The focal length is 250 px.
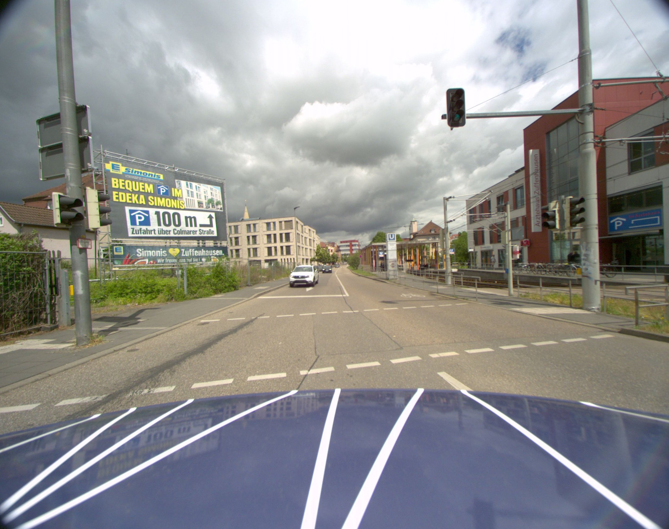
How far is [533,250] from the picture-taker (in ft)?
90.5

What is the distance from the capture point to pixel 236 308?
9.75 metres

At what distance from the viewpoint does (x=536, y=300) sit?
9295 millimetres

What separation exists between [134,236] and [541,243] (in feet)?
118

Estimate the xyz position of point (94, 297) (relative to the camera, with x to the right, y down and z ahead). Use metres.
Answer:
(-10.71, 1.49, 11.11)

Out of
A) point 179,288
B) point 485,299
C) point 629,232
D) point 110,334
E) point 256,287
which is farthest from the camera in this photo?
point 629,232

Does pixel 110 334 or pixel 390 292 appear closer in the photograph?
pixel 110 334

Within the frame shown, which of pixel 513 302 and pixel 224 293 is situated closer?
pixel 513 302

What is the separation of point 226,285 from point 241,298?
261 cm

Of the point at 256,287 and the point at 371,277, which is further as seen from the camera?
the point at 371,277

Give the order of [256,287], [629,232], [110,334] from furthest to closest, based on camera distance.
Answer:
1. [629,232]
2. [256,287]
3. [110,334]

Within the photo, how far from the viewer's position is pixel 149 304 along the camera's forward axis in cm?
1070

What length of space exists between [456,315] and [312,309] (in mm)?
4894

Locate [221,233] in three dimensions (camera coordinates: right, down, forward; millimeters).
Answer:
(-7600, -2076, 16642)

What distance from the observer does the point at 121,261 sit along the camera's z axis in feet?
41.8

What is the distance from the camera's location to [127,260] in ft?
42.3

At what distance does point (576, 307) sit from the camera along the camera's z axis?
7779 mm

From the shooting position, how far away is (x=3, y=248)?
5.70m

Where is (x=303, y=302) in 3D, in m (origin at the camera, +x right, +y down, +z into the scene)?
(-1.39, 1.69, 10.84)

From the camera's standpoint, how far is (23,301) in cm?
589

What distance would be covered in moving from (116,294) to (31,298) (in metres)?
5.42

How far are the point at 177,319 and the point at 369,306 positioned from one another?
256 inches

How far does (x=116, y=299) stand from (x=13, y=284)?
19.2ft
